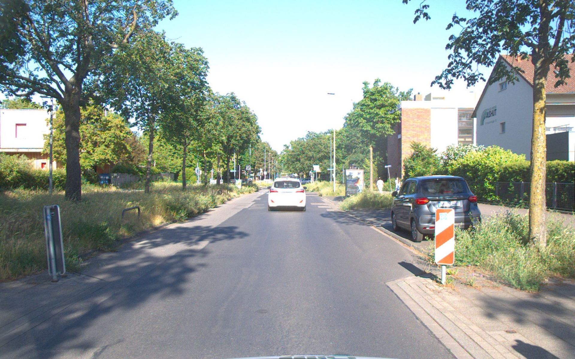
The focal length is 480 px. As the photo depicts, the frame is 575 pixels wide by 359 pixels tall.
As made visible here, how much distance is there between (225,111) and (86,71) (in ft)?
113

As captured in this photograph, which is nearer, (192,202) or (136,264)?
(136,264)

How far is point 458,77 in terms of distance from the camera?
1215cm

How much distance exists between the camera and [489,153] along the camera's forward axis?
24946 millimetres

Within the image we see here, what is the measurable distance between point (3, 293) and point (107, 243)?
4.21 m

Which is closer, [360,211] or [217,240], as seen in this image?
[217,240]

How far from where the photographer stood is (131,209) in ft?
47.2

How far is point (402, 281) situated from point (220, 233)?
7.15 m

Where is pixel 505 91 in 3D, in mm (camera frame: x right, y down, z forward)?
(14434, -5478, 32664)

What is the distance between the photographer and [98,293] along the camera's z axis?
671cm

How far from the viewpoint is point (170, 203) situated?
17560 millimetres

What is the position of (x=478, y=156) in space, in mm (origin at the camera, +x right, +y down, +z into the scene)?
(9957, -1016, 25904)

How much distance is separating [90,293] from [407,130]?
2152 inches

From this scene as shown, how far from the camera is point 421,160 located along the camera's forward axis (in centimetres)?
3848

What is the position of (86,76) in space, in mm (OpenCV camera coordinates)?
(-6872, -3188, 16172)

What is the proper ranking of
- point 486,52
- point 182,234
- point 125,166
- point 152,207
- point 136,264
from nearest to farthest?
point 136,264, point 486,52, point 182,234, point 152,207, point 125,166

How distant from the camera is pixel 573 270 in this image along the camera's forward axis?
7211 millimetres

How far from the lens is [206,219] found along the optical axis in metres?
18.9

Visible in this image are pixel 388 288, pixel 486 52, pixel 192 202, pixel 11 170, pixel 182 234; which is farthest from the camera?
pixel 11 170

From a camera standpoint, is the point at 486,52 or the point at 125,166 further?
the point at 125,166

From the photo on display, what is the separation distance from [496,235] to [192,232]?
8.53 meters

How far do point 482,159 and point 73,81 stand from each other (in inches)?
761

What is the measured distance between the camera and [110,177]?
46.7 metres
